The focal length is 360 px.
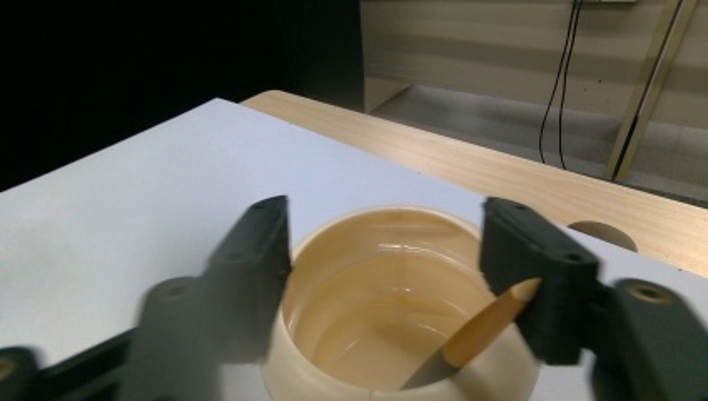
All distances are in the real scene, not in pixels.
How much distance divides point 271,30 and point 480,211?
0.91 metres

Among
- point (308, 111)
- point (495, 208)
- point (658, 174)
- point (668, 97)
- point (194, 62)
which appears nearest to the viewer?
point (495, 208)

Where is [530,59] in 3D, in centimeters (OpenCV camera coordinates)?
(60.5, -47.9, 123.4)

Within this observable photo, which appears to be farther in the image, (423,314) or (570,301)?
(423,314)

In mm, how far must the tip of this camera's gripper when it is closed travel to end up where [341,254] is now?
59

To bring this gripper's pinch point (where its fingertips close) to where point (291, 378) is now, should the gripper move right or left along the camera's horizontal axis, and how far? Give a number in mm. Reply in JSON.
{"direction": "left", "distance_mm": 28}

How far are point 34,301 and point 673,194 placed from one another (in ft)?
5.41

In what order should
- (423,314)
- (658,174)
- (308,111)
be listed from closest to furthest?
1. (423,314)
2. (308,111)
3. (658,174)

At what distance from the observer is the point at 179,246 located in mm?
308

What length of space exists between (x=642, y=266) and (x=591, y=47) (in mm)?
1155

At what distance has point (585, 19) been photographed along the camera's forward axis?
1.08 metres

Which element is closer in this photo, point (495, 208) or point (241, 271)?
point (241, 271)

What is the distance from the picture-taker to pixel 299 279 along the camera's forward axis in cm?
15.3

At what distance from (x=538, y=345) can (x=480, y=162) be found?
32.6 cm

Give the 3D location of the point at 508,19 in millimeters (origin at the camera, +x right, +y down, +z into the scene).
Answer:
(521, -606, 1212)

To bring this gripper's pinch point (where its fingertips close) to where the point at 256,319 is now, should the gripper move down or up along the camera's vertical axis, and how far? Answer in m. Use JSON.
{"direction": "down", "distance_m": 0.018}

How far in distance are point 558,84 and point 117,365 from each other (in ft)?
4.71

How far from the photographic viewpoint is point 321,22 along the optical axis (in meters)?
1.12

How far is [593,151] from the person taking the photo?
1.35m

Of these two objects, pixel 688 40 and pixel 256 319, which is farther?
pixel 688 40

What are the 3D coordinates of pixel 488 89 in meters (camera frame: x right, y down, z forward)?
(0.518, -0.422, 1.389)

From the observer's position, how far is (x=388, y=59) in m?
1.60

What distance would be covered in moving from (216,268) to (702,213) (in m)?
0.37

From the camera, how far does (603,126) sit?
129.8cm

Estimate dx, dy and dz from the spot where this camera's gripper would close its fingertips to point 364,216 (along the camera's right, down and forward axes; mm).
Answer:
(-4, 1, 48)

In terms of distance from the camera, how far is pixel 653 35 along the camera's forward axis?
101.7 centimetres

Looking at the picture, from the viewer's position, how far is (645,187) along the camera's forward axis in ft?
4.19
